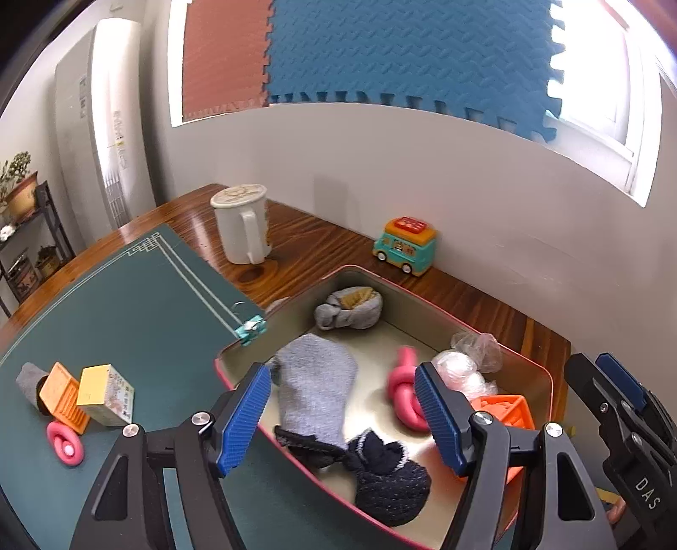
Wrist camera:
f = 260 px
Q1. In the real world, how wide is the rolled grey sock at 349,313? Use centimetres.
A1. My estimate is 4.2 cm.

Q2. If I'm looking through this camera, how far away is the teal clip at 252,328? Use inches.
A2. About 7.9 in.

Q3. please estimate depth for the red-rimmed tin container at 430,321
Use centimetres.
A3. 24.2 cm.

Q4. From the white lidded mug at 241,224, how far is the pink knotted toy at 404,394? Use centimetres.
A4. Looks like 28.5 cm.

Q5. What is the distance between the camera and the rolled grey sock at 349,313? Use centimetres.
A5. I'd say 25.5 cm.

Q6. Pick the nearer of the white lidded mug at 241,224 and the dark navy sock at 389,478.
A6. It looks like the dark navy sock is nearer.

